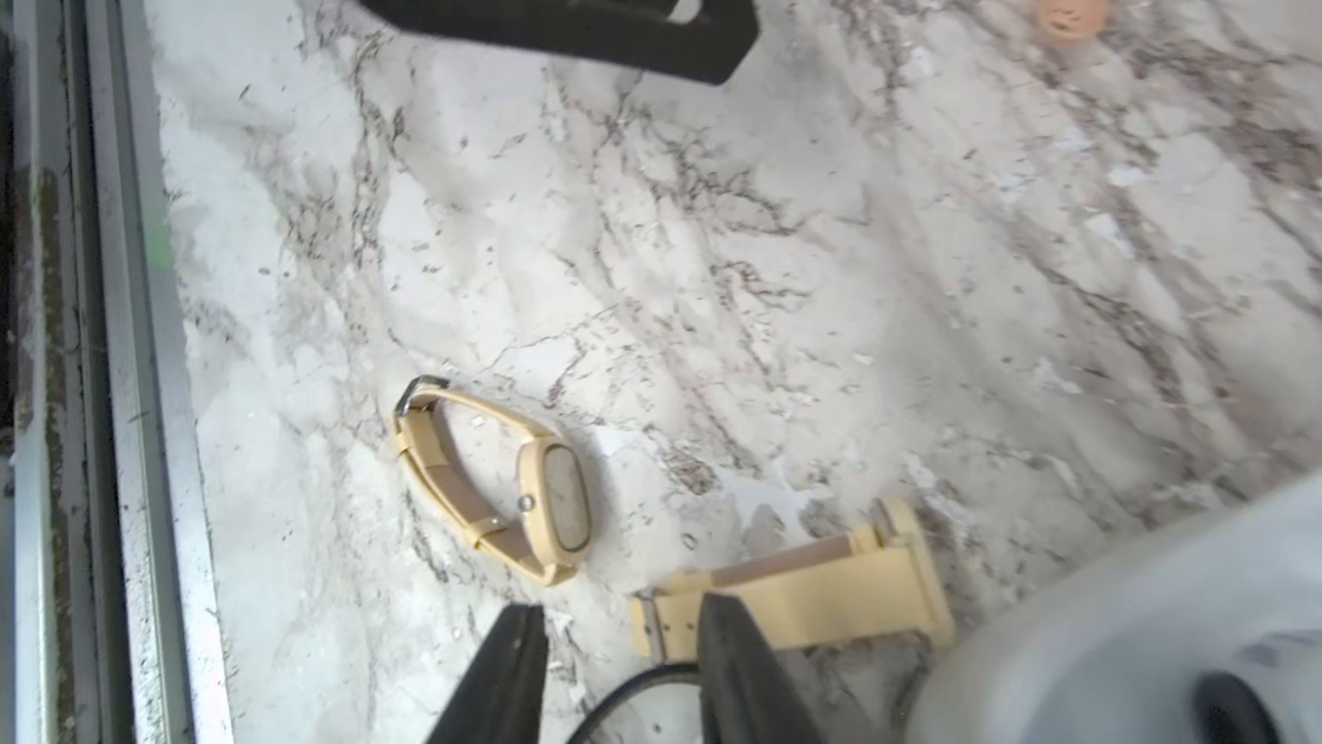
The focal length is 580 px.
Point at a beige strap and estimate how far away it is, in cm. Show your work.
Position in the image: (855, 585)
Edges: (664, 587), (935, 572)
Span in pixels = √((935 − 664)² + (587 − 572)²) = 271 px
Real span ≈ 6.5 cm
Distance from the camera = focal length × real span ÷ span in pixels = 580 × 6.5 ÷ 271 = 13.9 cm
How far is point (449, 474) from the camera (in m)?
0.18
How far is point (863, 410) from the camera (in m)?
0.19
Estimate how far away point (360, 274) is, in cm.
22.1
